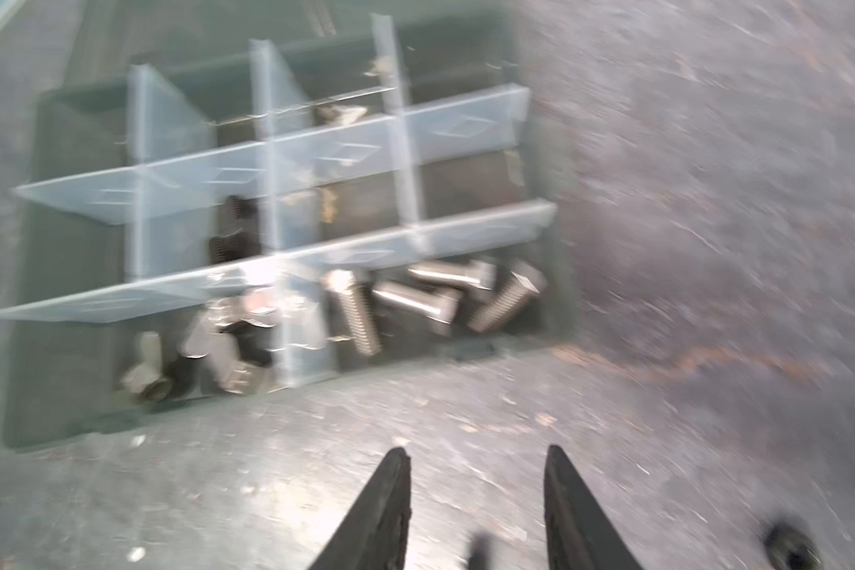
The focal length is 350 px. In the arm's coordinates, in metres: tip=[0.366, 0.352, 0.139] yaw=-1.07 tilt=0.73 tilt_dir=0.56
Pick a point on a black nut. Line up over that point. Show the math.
Black nut: pixel (791, 556)
Going straight down, the gripper lands at: (483, 415)
Offset right in the picture ≈ 0.163 m
Offset up in the picture ≈ -0.065 m
Picture right, in the arm's axes = (cos(yaw), sin(yaw)) = (cos(-1.07), sin(-1.07)) = (0.480, -0.877)
Picture up, in the arm's axes = (-sin(yaw), cos(yaw)) = (0.877, 0.480)
Move = offset right × picture right + offset up × picture up = 0.163 × (0.480, -0.877) + (-0.065) × (0.877, 0.480) = (0.021, -0.174) m
New position = tip + move = (0.366, 0.352) + (0.021, -0.174) = (0.387, 0.178) m
Distance to move = √(0.021² + (-0.174)²) = 0.175 m
Already lined up (within 0.02 m)? 0.175 ≥ 0.02, so no
